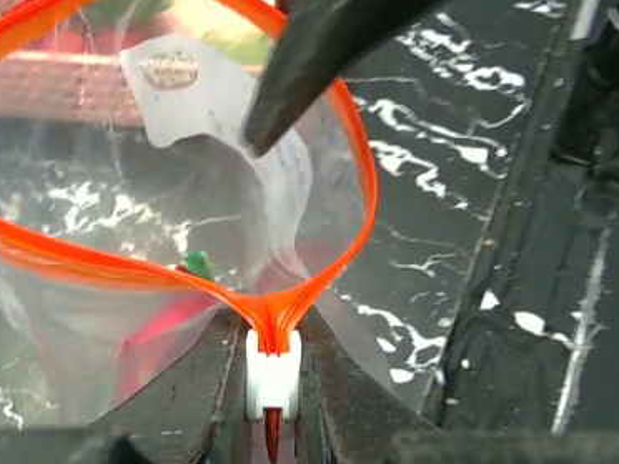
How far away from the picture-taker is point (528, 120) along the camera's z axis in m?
0.498

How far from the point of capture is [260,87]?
12.9cm

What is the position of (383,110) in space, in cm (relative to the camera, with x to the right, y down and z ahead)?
(5.7, -9.3, 50.4)

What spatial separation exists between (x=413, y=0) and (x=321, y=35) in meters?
0.029

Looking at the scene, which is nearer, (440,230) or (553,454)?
(553,454)

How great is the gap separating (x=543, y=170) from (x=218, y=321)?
0.406 m

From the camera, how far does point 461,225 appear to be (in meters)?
0.456

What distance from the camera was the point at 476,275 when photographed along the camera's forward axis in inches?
17.30

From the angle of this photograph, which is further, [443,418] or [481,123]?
[481,123]

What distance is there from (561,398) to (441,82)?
0.253 m

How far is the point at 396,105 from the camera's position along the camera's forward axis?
0.506m

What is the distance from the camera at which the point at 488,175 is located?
0.476m

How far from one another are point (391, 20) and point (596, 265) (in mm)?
358

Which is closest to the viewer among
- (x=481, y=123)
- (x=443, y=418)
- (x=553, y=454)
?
(x=553, y=454)

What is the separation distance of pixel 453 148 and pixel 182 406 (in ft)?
1.410

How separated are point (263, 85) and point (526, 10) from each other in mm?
493

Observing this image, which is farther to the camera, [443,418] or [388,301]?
[388,301]

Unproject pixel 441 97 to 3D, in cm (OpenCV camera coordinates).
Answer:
(10.2, -10.5, 51.1)

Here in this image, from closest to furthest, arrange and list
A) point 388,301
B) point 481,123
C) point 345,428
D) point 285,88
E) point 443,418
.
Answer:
point 345,428 → point 285,88 → point 443,418 → point 388,301 → point 481,123

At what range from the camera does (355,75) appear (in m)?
0.522

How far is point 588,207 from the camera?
46.3cm

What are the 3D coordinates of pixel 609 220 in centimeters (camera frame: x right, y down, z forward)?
(20.7, -0.8, 45.7)

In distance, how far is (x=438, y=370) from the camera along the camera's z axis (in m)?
0.409
